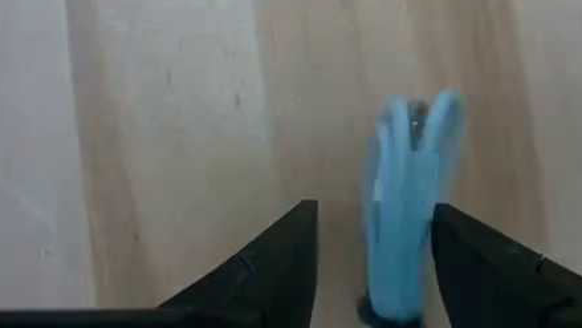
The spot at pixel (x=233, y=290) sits 0.066 m from the camera.
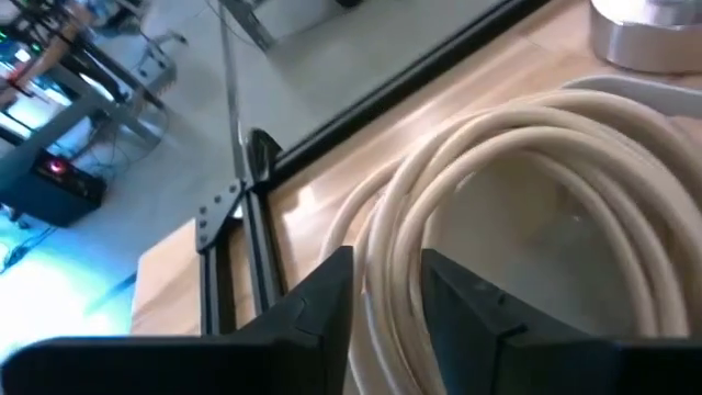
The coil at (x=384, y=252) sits 0.115 m from the camera.
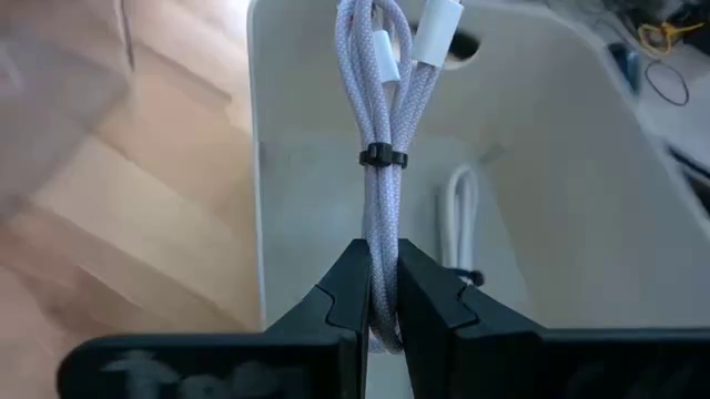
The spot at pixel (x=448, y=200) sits 0.185 m from the camera.
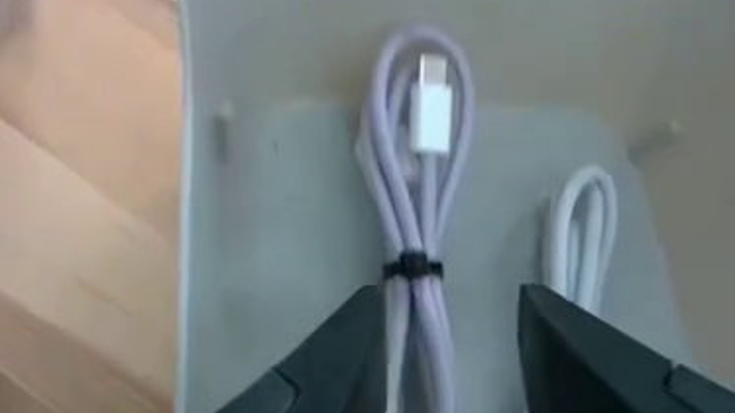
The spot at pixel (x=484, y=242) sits 0.174 m from the camera.
